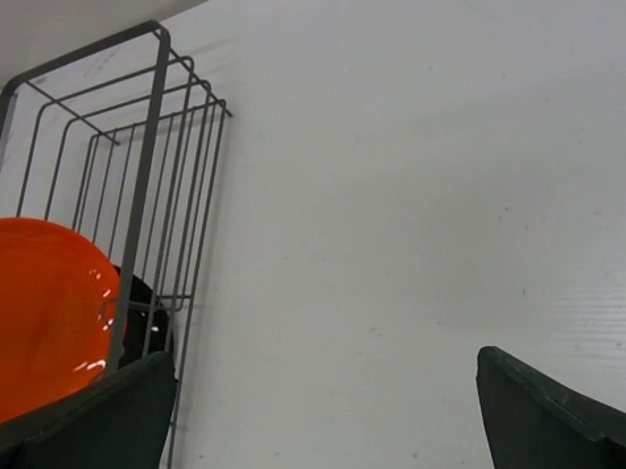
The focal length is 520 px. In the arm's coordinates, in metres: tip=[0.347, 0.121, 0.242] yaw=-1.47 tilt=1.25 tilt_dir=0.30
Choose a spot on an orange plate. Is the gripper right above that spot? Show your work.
Orange plate: at (11, 316)
Spot straight below the gripper: (509, 416)
Gap right in the image ≈ -0.315 m
Gap up in the image ≈ 0.077 m
Image right, in the arm's axes = (cos(yaw), sin(yaw)) = (cos(-1.47), sin(-1.47)) = (0.101, -0.995)
Image up, in the arm's axes = (-sin(yaw), cos(yaw)) = (0.995, 0.101)
Move = gap right * image right + gap up * image up = -0.315 * (0.101, -0.995) + 0.077 * (0.995, 0.101) = (0.045, 0.321) m
Target = tip + move = (0.347, 0.121) + (0.045, 0.321) = (0.392, 0.442) m
Length of the move = sqrt(0.045^2 + 0.321^2) = 0.324 m
Lined up (within 0.02 m)? 0.324 >= 0.02, so no
